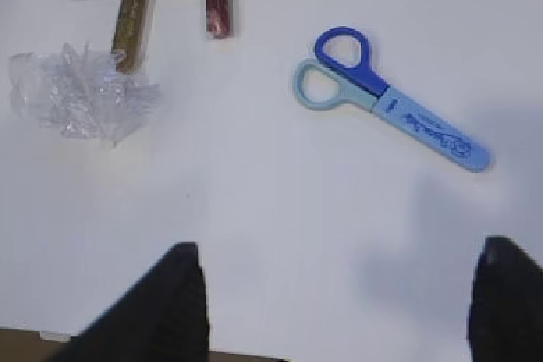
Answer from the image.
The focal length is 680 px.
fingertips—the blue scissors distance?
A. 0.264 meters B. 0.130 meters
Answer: A
